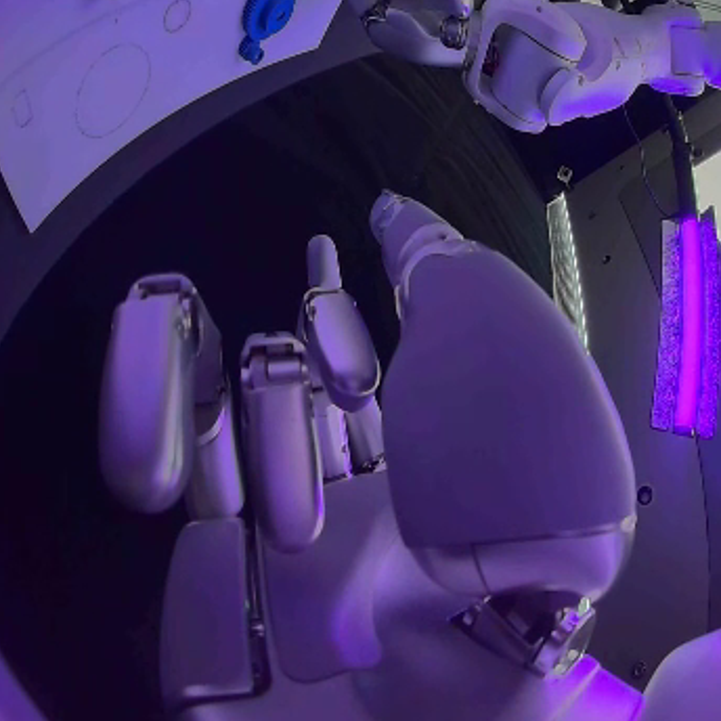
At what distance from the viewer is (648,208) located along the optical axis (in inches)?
45.27

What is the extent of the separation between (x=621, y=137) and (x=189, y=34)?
2977 millimetres

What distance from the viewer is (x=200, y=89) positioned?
197 mm

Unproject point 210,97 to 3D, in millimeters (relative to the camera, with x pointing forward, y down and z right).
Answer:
(251, -239, -190)

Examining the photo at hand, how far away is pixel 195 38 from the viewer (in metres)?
0.145

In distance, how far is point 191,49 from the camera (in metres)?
0.150

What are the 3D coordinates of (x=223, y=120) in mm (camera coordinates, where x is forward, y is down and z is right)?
(286, -236, -187)

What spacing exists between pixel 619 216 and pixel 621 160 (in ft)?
2.156

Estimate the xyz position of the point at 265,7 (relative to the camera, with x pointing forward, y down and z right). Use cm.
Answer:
(16.2, -24.3, -9.7)

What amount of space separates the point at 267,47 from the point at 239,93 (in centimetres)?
7.9

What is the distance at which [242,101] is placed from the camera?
298 millimetres

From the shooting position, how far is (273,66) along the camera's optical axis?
29.6 cm

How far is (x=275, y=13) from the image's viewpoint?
0.169 metres

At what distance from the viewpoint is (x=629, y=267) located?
3.912ft

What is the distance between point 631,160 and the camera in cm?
137.0
